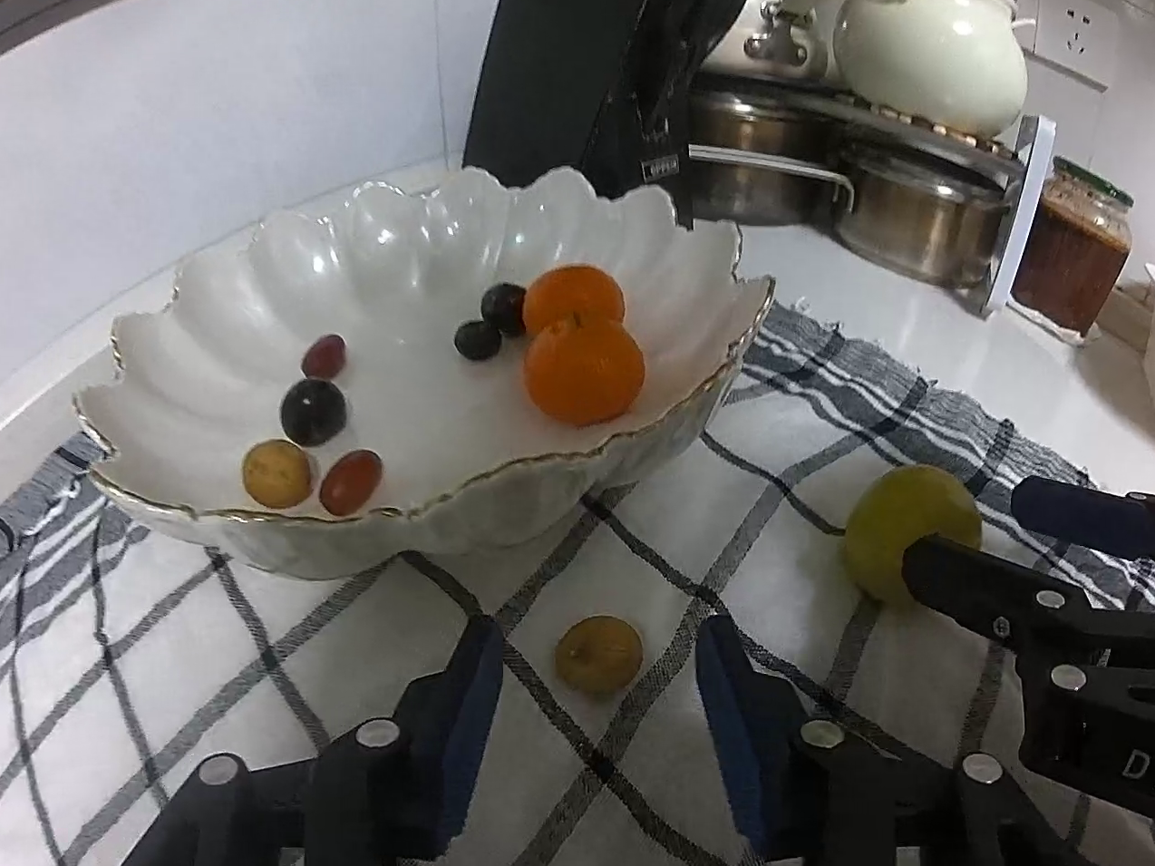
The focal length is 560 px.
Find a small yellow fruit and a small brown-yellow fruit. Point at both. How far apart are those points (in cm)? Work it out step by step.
Small yellow fruit: pixel (914, 502), depth ≈ 15.2 cm
Small brown-yellow fruit: pixel (596, 657), depth ≈ 14.3 cm
Difference across the image ≈ 10.5 cm
Depth difference = 15.2 - 14.3 = 0.9 cm
Total distance = √(difference across the image² + depth difference²) = √(10.5² + 0.9²) = 10.5 cm
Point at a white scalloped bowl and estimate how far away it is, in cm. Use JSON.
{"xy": [390, 269], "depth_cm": 29.1}
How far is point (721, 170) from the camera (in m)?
0.391
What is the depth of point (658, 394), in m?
0.210
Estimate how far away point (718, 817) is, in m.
0.125
